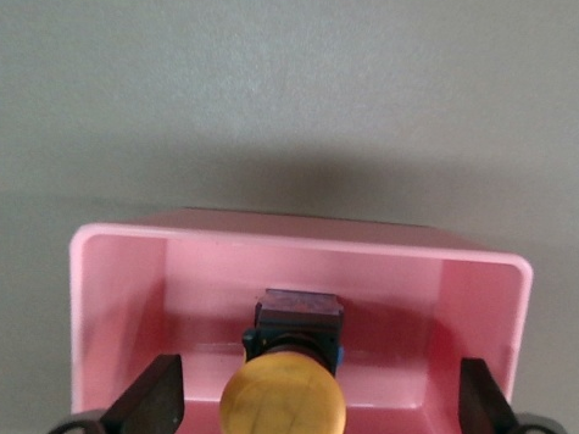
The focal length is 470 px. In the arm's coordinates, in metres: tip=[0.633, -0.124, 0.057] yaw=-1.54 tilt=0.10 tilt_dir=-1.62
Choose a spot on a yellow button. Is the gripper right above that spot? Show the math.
Yellow button: pixel (283, 413)
Where the gripper would land: (325, 369)
Gap right in the picture ≈ -0.014 m
Gap up in the picture ≈ -0.002 m
Picture right, in the arm's axes = (cos(yaw), sin(yaw)) = (cos(-1.54), sin(-1.54)) = (0.031, -1.000)
Picture up, in the arm's axes = (-sin(yaw), cos(yaw)) = (1.000, 0.031)
Move = gap right × picture right + gap up × picture up = -0.014 × (0.031, -1.000) + (-0.002) × (1.000, 0.031) = (-0.002, 0.014) m
New position = tip + move = (0.633, -0.124) + (-0.002, 0.014) = (0.631, -0.110) m
Length of the move = √((-0.002)² + 0.014²) = 0.014 m
Lined up (within 0.02 m)? 0.014 < 0.02, so yes
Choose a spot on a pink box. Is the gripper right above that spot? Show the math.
Pink box: pixel (123, 271)
Where the gripper would land: (325, 369)
Gap right in the picture ≈ -0.070 m
Gap up in the picture ≈ 0.034 m
Picture right, in the arm's axes = (cos(yaw), sin(yaw)) = (cos(-1.54), sin(-1.54)) = (0.031, -1.000)
Picture up, in the arm's axes = (-sin(yaw), cos(yaw)) = (1.000, 0.031)
Move = gap right × picture right + gap up × picture up = -0.070 × (0.031, -1.000) + 0.034 × (1.000, 0.031) = (0.032, 0.071) m
New position = tip + move = (0.633, -0.124) + (0.032, 0.071) = (0.665, -0.053) m
Length of the move = √(0.032² + 0.071²) = 0.078 m
Lined up (within 0.02 m)? 0.078 ≥ 0.02, so no
